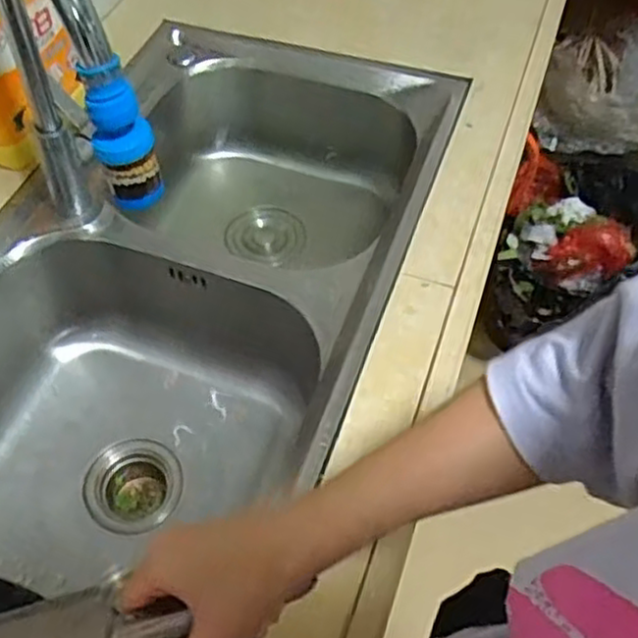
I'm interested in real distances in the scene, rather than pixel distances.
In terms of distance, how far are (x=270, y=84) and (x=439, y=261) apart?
409mm

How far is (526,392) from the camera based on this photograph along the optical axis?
15.03 inches

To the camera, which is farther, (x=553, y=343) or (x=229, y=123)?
(x=229, y=123)

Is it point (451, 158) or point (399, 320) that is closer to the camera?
point (399, 320)

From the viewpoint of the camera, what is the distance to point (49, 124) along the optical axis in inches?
27.00

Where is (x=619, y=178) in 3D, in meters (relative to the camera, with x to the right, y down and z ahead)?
(0.554, -0.263, 1.394)

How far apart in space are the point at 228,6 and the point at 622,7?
0.64 meters

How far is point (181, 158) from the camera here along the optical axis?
1.00 metres

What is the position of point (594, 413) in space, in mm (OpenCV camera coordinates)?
(135, 46, 374)

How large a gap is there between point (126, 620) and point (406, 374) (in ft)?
1.09

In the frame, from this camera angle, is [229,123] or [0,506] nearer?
[0,506]

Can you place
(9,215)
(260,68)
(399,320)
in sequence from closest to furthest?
(399,320), (9,215), (260,68)

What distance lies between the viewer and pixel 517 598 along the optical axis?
0.28 meters

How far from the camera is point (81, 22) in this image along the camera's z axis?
447 mm

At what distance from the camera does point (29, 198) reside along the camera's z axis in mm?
775

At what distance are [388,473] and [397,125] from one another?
62.3 centimetres

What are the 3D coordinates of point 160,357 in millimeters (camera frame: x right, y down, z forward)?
(-190, 46, 846)

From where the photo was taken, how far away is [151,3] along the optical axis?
1.26 m

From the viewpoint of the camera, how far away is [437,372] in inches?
24.70

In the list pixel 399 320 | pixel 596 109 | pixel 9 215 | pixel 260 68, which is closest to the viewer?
pixel 399 320

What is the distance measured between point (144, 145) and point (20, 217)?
13.59 inches

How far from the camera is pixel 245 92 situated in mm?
990

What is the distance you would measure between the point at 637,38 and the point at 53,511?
3.851ft
